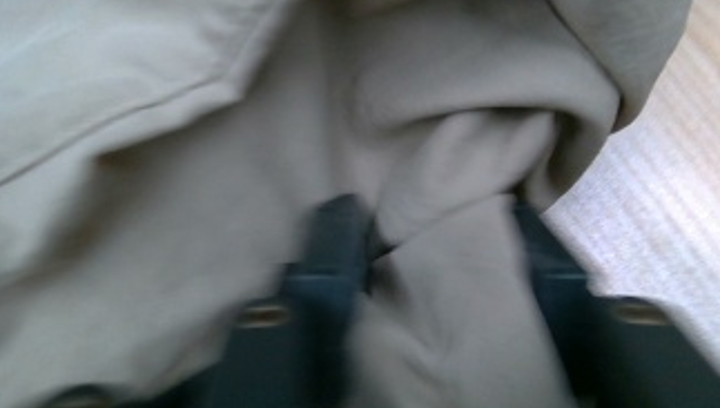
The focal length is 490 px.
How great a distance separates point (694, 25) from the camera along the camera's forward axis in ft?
0.40

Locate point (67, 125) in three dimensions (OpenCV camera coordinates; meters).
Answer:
(-0.057, -0.015, 0.096)

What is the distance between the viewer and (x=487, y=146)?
0.299 feet

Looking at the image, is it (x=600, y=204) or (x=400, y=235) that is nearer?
(x=400, y=235)

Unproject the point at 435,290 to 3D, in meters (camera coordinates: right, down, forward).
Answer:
(0.013, 0.015, 0.084)

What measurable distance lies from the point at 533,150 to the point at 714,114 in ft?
0.20

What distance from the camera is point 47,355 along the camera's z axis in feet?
0.32

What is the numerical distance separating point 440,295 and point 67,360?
72 millimetres

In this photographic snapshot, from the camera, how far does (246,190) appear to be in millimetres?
99

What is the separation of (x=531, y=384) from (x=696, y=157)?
0.08m

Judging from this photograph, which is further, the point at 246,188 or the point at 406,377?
the point at 246,188

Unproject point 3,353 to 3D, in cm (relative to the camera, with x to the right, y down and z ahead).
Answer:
(-7.0, 2.9, 9.8)

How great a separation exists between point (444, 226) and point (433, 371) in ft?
0.09

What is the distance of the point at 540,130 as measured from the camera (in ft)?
0.29

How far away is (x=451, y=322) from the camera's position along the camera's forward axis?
0.08 m

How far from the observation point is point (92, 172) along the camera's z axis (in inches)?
3.79

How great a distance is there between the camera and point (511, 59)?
87mm

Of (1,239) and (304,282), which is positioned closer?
(304,282)

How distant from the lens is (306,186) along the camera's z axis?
3.89 inches

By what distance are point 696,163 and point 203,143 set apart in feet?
0.38

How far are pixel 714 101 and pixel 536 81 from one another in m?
0.07
